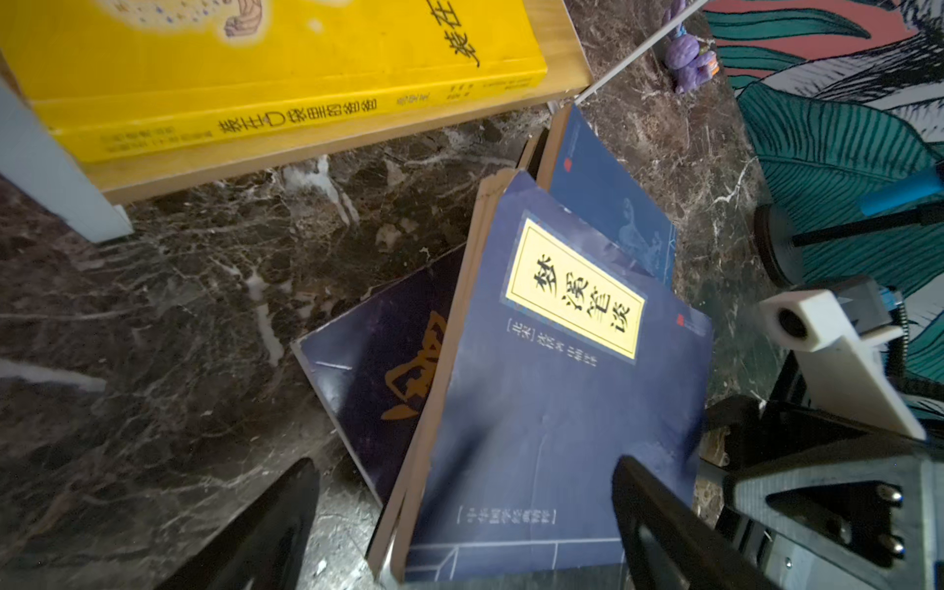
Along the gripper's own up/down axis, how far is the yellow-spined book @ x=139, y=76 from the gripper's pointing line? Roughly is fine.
96 mm up
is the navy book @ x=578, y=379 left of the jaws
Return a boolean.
false
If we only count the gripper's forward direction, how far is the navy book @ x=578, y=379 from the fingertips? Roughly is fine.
46 mm
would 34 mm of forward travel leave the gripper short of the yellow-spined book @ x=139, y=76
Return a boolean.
true
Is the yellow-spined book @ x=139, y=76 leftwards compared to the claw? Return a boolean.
true
